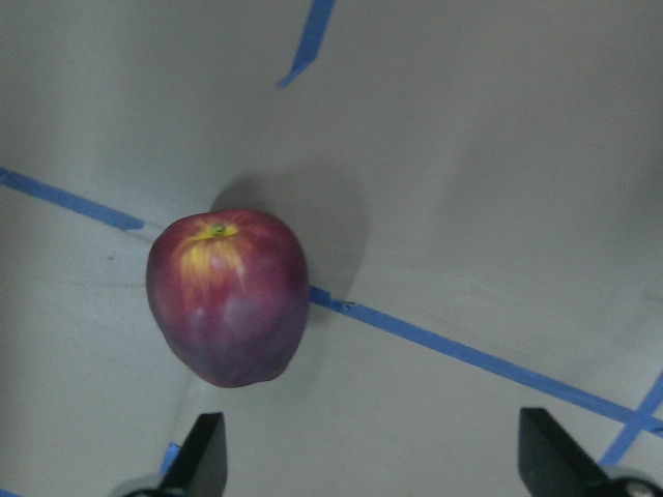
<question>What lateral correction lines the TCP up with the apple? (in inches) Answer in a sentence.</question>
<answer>The lateral shift required before the jaws line up with the apple is 2.3 in left.</answer>
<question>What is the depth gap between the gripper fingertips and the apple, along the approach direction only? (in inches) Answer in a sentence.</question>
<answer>The apple lies ahead of the gripper tips, along the gripper axis, by 2.1 in.</answer>
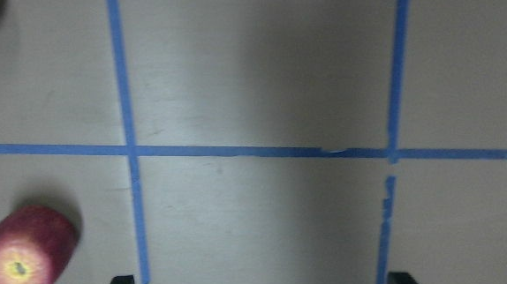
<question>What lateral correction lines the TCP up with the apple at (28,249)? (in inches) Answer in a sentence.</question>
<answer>The lateral shift required before the jaws line up with the apple at (28,249) is 7.3 in left.</answer>
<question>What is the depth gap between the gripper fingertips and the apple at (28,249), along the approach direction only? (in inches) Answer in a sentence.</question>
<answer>The apple at (28,249) lies ahead of the gripper tips, along the gripper axis, by 7.4 in.</answer>
